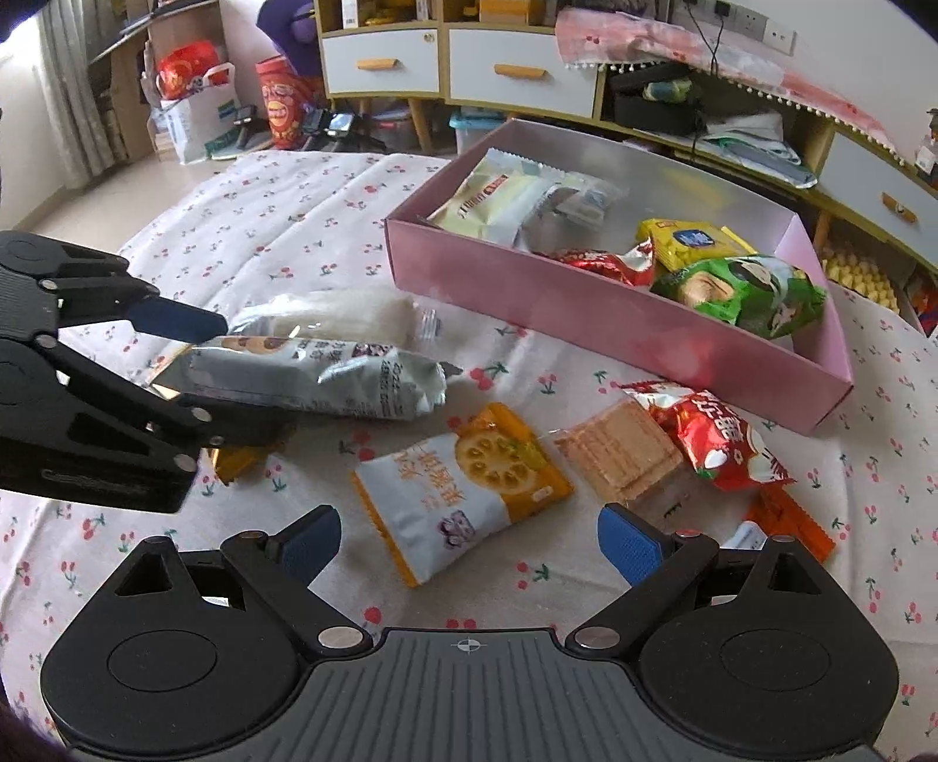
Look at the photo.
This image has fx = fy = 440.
the on-screen vertical direction for getting the orange-and-white jam biscuit packet located at (444, 493) to the cherry-print cloth located at (285, 223) is up
The position of the red snack packet located at (721, 445), relative to the cherry-print cloth located at (285, 223) in the camera's left/right, up/down and forward/back directions, is 24.3 cm right, 15.7 cm down and 14.6 cm back.
For the yellow packet located at (682, 244) to get to the cherry-print cloth located at (285, 223), it must be dragged across the image to the left.
Measured against the orange-and-white jam biscuit packet located at (444, 493), the red snack packet located at (721, 445) falls to the right in the image.
The side of the image the cherry-print cloth located at (285, 223) must move toward to reach the pink box located at (656, 334) is the right.
Along the camera's depth axis, the orange-and-white jam biscuit packet located at (444, 493) relative to the cherry-print cloth located at (285, 223) is closer.
In terms of distance from the viewer, the red snack packet located at (721, 445) is, compared with the yellow packet located at (682, 244), closer.
Sliding the yellow packet located at (682, 244) over to the orange-and-white jam biscuit packet located at (444, 493) would move it in the image in this vertical direction: down.
